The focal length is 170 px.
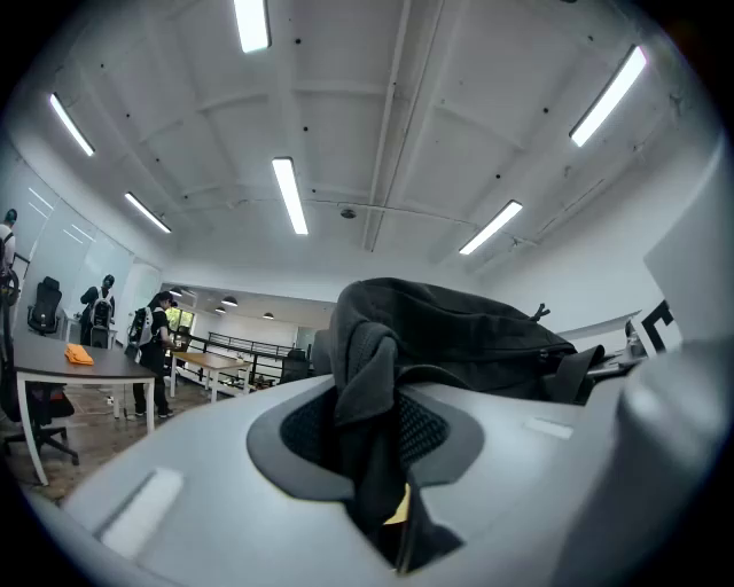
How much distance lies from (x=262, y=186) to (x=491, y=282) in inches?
204.65

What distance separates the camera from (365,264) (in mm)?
3785

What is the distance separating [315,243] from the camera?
149.81 inches

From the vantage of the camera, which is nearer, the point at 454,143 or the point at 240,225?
the point at 454,143

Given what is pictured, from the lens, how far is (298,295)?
3384 mm

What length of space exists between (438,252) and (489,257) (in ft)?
3.73

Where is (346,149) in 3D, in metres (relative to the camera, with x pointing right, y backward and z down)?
(-0.206, -1.919, -1.887)

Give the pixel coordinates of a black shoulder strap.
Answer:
(371, 390)

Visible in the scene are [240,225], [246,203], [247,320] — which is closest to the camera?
[246,203]

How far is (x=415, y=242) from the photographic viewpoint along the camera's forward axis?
142.16 inches

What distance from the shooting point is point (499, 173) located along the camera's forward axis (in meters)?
1.78

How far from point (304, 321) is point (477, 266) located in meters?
5.26

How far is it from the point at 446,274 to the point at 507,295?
145.5cm

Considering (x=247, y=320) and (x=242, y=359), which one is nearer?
(x=242, y=359)

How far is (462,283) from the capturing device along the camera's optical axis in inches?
154.25

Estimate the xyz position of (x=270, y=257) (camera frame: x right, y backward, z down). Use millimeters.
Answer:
(-2075, -3587, -763)

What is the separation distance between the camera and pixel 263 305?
5.38 m

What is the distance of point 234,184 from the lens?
2.40 m
